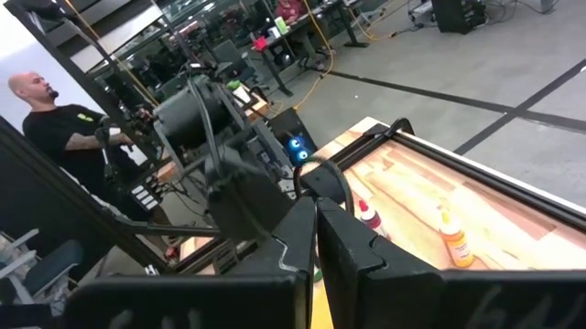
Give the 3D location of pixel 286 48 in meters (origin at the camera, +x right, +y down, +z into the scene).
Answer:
(-0.078, -1.837, 4.819)

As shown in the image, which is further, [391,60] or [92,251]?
[391,60]

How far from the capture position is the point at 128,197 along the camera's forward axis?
70.24 inches

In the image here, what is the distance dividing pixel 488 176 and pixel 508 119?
66.32 inches

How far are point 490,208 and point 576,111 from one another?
173.3cm

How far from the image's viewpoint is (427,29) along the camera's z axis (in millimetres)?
3820

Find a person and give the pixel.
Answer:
(55,137)

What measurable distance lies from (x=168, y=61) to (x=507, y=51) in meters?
4.216

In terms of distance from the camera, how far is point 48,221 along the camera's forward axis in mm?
2495

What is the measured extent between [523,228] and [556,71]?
2223mm

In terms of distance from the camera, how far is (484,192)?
56.6cm

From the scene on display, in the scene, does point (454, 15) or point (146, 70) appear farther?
point (146, 70)

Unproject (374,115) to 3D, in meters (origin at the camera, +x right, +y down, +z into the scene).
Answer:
(0.784, -0.440, 2.811)

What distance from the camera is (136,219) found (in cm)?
182.8

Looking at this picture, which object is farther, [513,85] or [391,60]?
[391,60]

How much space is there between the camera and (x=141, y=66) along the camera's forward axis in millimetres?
4596

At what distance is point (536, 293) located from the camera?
0.035m

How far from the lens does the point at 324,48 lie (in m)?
5.021
